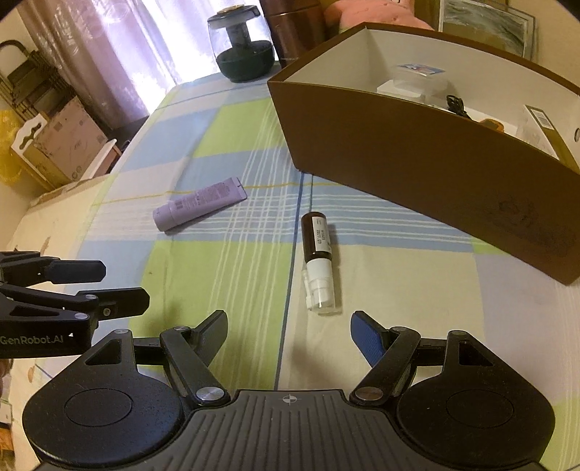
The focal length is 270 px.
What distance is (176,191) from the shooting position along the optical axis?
13.48 inches

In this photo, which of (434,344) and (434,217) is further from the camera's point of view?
(434,217)

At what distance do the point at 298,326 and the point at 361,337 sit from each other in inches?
4.34

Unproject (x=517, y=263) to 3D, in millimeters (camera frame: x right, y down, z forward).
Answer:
(215, 12, 189)

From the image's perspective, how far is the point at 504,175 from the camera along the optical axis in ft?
0.468

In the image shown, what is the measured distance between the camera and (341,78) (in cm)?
30.0

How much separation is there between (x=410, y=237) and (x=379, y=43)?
1.020 ft

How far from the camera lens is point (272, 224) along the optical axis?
0.917 feet

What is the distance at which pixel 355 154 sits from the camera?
0.230 metres

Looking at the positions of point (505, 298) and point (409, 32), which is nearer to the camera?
point (505, 298)

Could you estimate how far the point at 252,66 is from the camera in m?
0.446

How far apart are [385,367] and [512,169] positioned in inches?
6.59

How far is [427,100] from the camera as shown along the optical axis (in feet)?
0.888

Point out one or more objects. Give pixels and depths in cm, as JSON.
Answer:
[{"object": "brown canister", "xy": [290, 29], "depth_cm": 36.9}, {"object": "brown cardboard box", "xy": [416, 162], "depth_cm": 19.3}, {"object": "small dark spray bottle", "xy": [319, 261], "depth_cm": 22.1}, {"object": "lilac tube", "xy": [200, 203], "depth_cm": 29.4}]

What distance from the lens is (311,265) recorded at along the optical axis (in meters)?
0.222

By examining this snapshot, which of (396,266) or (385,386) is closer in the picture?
(385,386)

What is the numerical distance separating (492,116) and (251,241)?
1.290ft

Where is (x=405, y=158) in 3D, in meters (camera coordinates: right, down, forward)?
(0.094, -0.075, 0.198)
